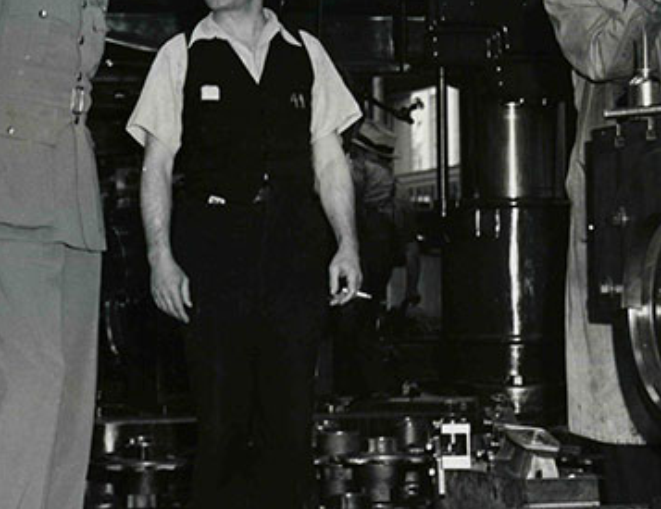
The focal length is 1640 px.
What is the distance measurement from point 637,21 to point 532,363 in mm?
2909

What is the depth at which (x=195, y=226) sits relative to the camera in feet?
11.2

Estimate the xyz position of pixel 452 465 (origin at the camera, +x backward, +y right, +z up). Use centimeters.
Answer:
(-359, 26, -46)

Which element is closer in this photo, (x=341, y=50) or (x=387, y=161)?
(x=341, y=50)

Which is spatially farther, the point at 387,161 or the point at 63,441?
the point at 387,161

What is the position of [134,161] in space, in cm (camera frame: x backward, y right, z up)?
(-684, -82, 39)

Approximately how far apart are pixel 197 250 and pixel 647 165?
120 cm

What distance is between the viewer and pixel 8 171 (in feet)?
10.4

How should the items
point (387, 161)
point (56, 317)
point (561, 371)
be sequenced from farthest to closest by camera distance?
point (387, 161)
point (561, 371)
point (56, 317)

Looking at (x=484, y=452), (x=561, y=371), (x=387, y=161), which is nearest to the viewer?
(x=484, y=452)

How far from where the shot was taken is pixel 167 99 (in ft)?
11.4

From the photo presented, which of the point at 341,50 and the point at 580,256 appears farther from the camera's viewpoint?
the point at 341,50

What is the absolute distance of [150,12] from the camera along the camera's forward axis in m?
5.81

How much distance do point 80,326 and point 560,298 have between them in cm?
307

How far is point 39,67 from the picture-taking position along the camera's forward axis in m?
3.27

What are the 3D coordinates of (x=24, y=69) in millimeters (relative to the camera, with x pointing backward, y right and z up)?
(-3248, -612, 371)

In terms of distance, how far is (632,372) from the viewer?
2.60 meters

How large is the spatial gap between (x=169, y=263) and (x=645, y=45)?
1.10 metres

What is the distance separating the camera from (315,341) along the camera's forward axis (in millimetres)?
3492

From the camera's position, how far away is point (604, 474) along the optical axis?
338 cm

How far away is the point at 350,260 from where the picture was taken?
3.51m

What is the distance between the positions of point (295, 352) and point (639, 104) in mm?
1074

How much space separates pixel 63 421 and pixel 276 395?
454mm
